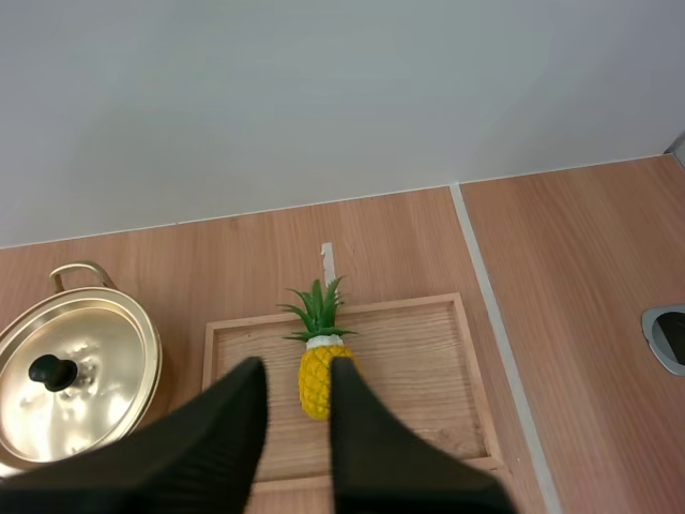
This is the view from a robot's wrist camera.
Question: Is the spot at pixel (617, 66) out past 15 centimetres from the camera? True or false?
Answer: True.

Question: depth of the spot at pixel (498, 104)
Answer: 39.5 centimetres.

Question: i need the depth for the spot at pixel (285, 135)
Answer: 40.2 centimetres.

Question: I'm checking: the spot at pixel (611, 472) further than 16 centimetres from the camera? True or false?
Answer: True.

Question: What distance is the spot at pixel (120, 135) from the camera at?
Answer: 37.8 centimetres.

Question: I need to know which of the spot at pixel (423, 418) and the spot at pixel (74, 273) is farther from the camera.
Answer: The spot at pixel (74, 273).

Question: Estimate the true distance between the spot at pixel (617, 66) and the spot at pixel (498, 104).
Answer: 10.5 centimetres.

